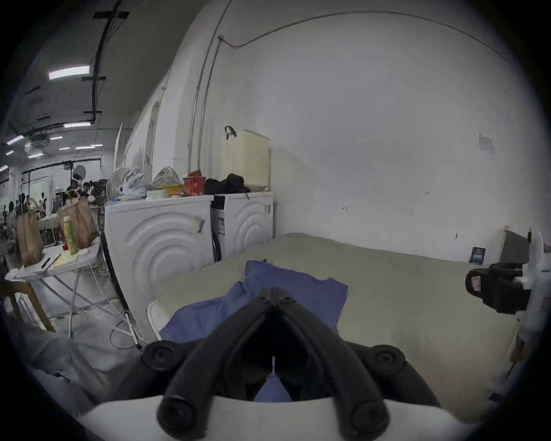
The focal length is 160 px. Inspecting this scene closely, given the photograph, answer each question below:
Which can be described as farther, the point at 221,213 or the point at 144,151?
the point at 144,151

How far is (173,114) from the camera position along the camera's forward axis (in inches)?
51.25

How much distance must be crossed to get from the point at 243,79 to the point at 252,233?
1.900 meters

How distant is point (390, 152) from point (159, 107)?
2.853 metres

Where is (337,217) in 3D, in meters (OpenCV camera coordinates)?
(0.488, -0.031, 1.233)

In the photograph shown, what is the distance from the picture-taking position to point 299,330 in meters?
0.065

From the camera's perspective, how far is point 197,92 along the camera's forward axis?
1327mm

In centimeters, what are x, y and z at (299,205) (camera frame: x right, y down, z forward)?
(20.2, -13.4, 140.3)

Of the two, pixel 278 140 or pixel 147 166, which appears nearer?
pixel 278 140

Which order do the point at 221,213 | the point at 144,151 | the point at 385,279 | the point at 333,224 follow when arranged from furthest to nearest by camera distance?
the point at 144,151 > the point at 333,224 > the point at 221,213 > the point at 385,279

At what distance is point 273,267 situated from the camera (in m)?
0.713

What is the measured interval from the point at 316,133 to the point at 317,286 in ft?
3.881

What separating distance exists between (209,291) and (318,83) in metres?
1.727

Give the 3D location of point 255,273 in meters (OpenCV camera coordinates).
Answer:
(-0.085, 0.221, 0.663)

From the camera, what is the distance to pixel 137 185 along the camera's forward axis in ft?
2.366

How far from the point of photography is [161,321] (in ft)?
1.309

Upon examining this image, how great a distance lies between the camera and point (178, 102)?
1.237 meters

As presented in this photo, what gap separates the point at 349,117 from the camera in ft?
3.388

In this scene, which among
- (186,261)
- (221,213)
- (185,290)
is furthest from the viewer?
(221,213)

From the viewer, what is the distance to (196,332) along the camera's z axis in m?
0.342

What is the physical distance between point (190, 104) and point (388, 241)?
2.303 m

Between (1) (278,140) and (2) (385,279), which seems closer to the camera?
(2) (385,279)

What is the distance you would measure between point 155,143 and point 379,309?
8.955 feet
